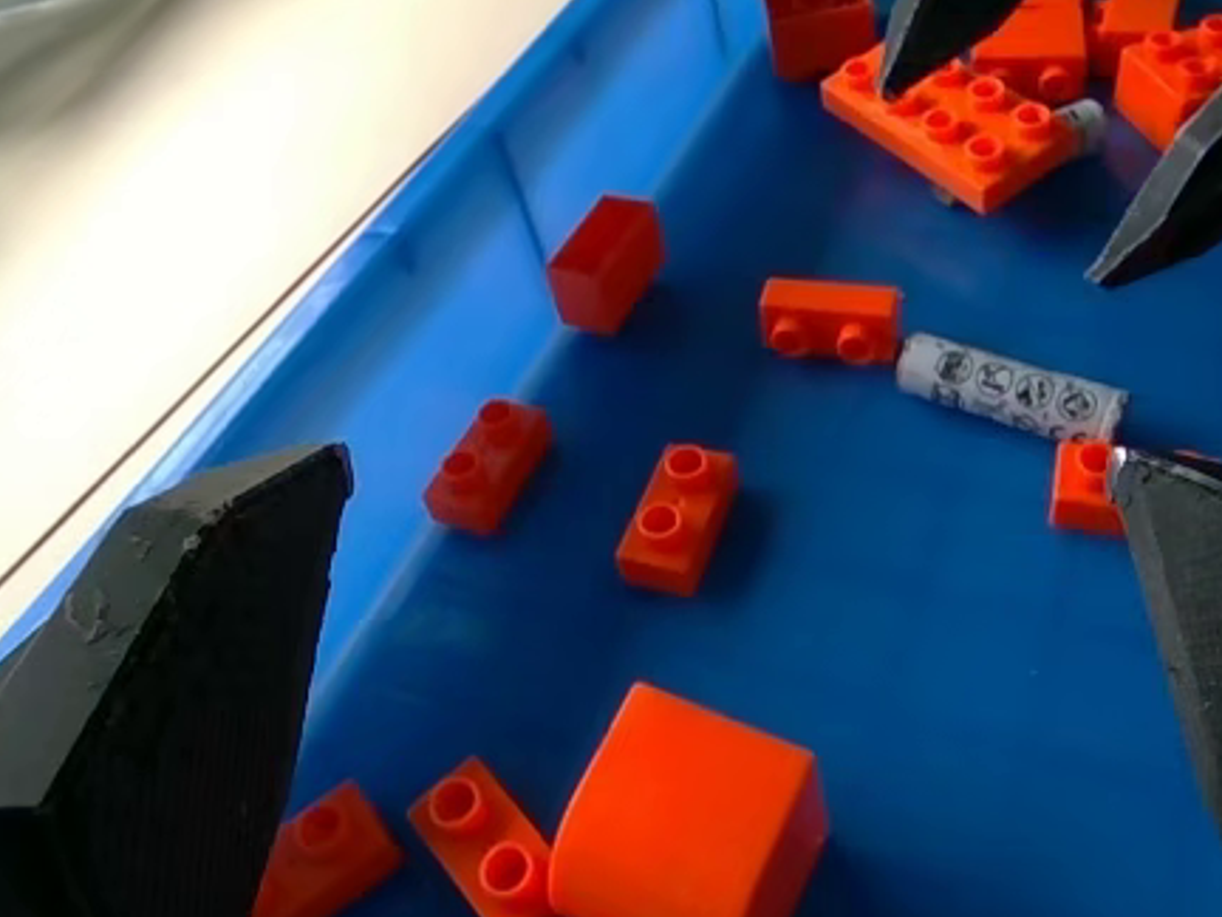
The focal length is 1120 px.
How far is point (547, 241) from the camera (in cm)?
26.8
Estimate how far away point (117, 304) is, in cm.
32.1
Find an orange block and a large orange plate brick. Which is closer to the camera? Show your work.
Orange block: pixel (470, 825), depth ≈ 18.3 cm
Large orange plate brick: pixel (691, 833), depth ≈ 15.5 cm
Comparison: 15.5 < 18.3
Closer to the camera: large orange plate brick
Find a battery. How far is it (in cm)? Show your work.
Pixel: (1036, 400)
Opposite edges: (898, 359), (1118, 423)
Size in the image = √((1118 - 898)² + (423 - 359)²) = 229 px
True size ≈ 4.5 cm
Depth = focal length × true size / size in the image = 1120 × 4.5 / 229 = 22.0 cm
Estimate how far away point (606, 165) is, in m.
0.286
